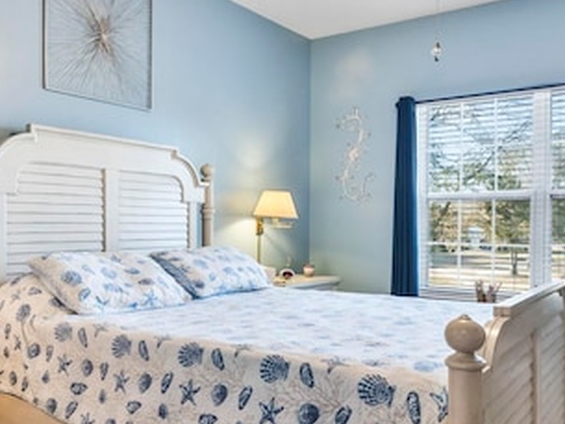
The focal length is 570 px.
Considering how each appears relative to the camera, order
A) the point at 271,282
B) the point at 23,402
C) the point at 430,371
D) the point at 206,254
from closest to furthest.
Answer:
the point at 430,371
the point at 23,402
the point at 206,254
the point at 271,282

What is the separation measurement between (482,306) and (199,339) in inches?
58.0

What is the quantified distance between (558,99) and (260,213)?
2.23 metres

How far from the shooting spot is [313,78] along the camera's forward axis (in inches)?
198

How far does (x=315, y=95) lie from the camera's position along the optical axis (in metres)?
5.02

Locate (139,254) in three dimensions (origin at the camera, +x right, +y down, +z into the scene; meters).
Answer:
(-0.76, 0.23, 3.03)

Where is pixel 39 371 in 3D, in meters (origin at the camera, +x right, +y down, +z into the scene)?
(-0.96, 0.64, 2.25)

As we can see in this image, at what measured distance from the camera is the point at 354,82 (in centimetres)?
482

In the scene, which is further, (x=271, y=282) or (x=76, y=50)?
(x=271, y=282)

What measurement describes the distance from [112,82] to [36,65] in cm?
46

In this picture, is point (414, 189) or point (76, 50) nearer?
point (76, 50)

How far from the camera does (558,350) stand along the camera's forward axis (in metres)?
2.35

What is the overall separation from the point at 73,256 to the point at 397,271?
2616 millimetres

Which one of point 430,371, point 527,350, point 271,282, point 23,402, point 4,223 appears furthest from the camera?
point 271,282

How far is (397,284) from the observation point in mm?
4422

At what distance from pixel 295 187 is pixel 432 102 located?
130cm

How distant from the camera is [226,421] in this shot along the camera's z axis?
1.70 metres

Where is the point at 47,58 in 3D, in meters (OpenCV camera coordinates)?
(-1.22, -0.80, 3.01)

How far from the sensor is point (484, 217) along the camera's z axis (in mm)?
4274

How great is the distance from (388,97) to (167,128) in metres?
1.89

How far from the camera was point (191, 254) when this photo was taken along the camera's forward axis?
3.19 metres

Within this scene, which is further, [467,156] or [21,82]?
[467,156]

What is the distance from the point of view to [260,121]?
4.48m
